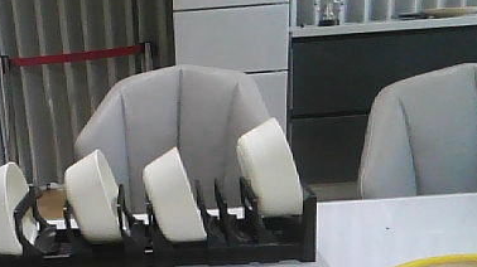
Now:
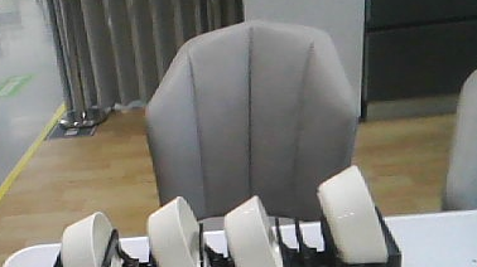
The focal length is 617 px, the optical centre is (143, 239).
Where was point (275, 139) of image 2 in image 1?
[202, 174]
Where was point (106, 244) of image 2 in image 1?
[21, 198]
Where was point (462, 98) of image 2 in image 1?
[373, 112]
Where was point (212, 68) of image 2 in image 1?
[142, 105]
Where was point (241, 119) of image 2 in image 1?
hidden
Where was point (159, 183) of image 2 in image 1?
hidden
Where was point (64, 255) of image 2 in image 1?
out of view
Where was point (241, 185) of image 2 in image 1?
hidden
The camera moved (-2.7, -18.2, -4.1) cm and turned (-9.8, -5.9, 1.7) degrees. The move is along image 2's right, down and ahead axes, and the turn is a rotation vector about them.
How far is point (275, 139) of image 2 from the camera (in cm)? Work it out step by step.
In image 1: (202, 174)
Lens distortion: small
Without the rotation = (202, 174) rotated by (9.8, 5.9, -1.7) degrees = (267, 59)
Shift in y = 59 - 139 = -80 px
Pixels from centre = 59 - 239 = -180 px
Depth = (focal length · move down - pixels from centre · move ahead) / shift = (617 · (-18.2) - (-180) · (-4.1)) / (-80) = (-11229.4 - 738) / (-80) = -11967.4 / (-80) = 149.6 cm
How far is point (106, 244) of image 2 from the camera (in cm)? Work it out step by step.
In image 1: (21, 198)
Lens distortion: small
Without the rotation = (21, 198) rotated by (9.8, 5.9, -1.7) degrees = (81, 94)
Shift in y = 94 - 244 = -150 px
Pixels from centre = 94 - 239 = -145 px
Depth = (focal length · move down - pixels from centre · move ahead) / shift = (617 · (-18.2) - (-145) · (-4.1)) / (-150) = (-11229.4 - 594.5) / (-150) = -11823.9 / (-150) = 78.8 cm
